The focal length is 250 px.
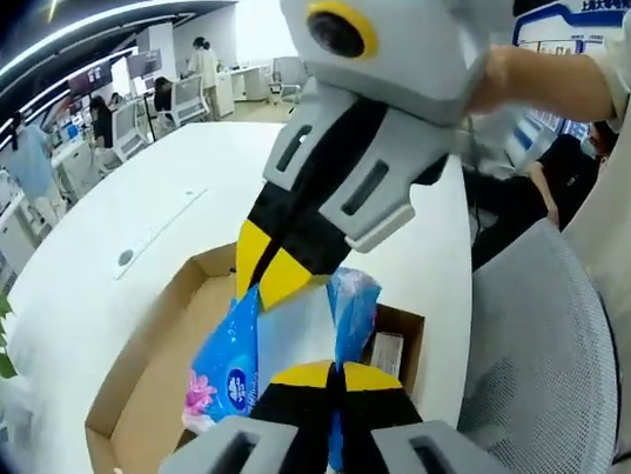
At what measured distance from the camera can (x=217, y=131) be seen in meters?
0.85

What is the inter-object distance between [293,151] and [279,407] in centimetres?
11.1

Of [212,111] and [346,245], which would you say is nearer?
[346,245]

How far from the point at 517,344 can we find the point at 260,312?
30.6 cm

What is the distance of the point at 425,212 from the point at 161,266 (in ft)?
1.65

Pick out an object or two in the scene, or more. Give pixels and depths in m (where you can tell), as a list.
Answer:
- blue sign (578, 13)
- booklet (384, 353): 0.203 m
- open shoe box (145, 409)
- blue tissue pack (230, 358): 0.106 m

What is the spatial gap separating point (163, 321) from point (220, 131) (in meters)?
0.79

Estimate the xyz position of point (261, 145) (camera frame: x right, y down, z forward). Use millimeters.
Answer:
(-166, -275, 699)

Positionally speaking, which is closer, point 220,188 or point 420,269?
point 420,269

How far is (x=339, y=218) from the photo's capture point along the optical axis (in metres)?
0.10

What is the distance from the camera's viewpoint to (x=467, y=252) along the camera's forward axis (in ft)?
1.22

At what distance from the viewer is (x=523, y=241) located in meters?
0.26

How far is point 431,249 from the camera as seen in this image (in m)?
0.38

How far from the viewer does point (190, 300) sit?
308 mm

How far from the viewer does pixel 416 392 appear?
22.2cm

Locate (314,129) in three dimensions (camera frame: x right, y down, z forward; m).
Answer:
(-0.001, -0.051, 0.111)

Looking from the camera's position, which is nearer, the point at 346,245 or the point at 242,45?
the point at 346,245

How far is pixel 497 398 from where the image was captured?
18.7 cm
